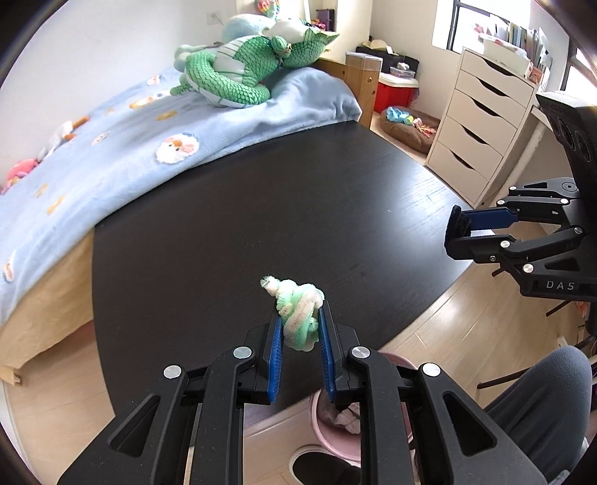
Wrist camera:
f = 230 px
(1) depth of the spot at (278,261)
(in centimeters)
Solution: 25.6 cm.
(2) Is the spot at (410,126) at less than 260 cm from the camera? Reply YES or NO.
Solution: YES.
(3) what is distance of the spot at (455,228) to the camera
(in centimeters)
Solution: 13.9 cm.
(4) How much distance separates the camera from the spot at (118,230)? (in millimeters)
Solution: 283 mm.
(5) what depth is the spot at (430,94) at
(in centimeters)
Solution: 115.0 cm.
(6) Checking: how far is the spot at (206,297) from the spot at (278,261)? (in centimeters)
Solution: 9.0 cm.
